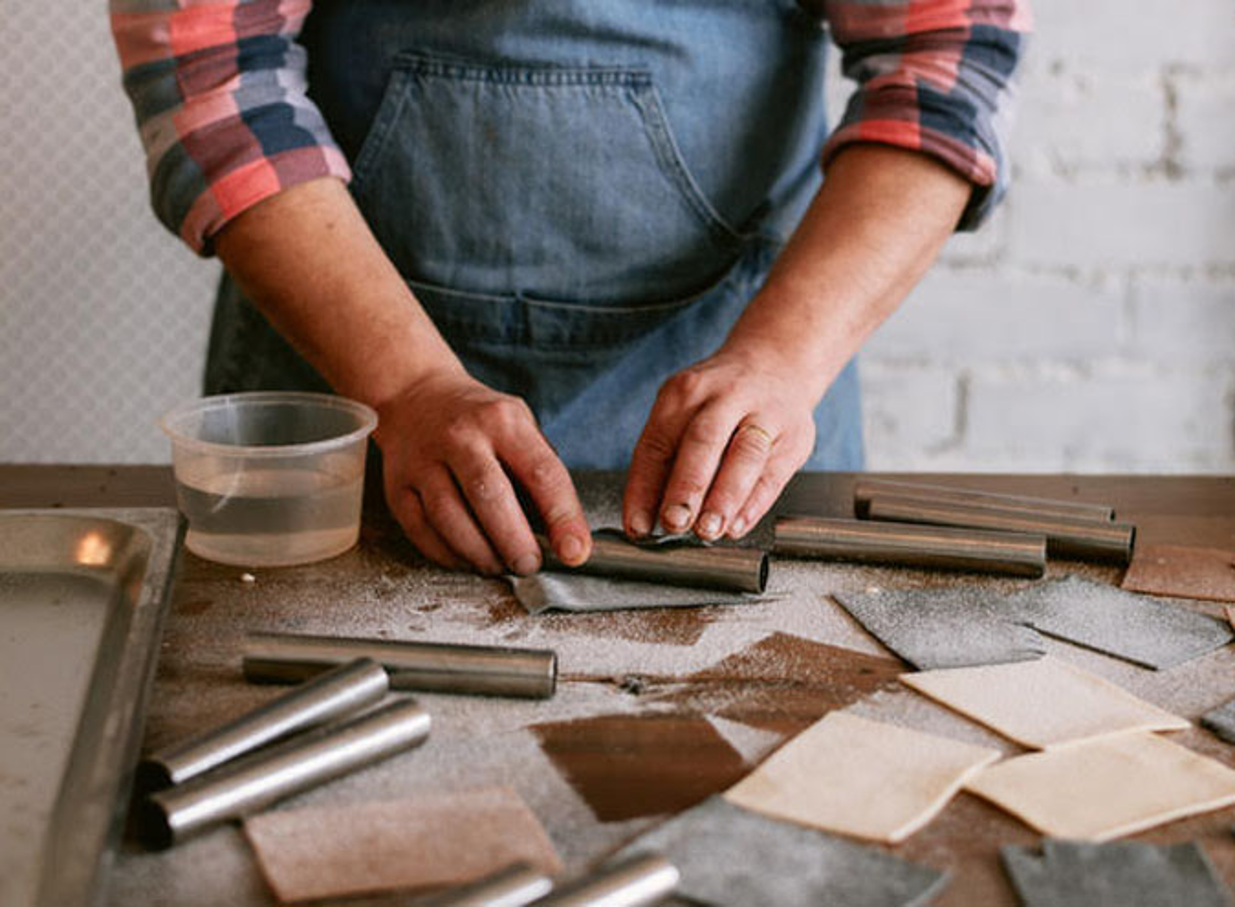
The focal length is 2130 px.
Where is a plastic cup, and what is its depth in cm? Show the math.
Pixel: (270, 475)
Edges: (174, 475), (363, 473)
Size in the image = √((363 − 174)² + (475 − 473)²) = 189 px
Physical size ≈ 9.9 cm
Depth = focal length × physical size ÷ size in the image = 2130 × 9.9 ÷ 189 = 111.6 cm
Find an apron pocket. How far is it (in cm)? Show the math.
Pixel: (535, 185)
Edges: (367, 138), (741, 237)
Size in the image = √((741 − 367)² + (237 − 138)²) = 387 px
Physical size ≈ 23.7 cm
Depth = focal length × physical size ÷ size in the image = 2130 × 23.7 ÷ 387 = 130.4 cm
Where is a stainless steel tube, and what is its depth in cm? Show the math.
Pixel: (405, 662)
Edges: (244, 651), (556, 673)
Size in the image = √((556 − 244)² + (673 − 651)²) = 313 px
Physical size ≈ 14.4 cm
Depth = focal length × physical size ÷ size in the image = 2130 × 14.4 ÷ 313 = 98.0 cm
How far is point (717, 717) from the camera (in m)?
0.97
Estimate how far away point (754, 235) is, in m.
1.37
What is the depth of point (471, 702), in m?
0.97
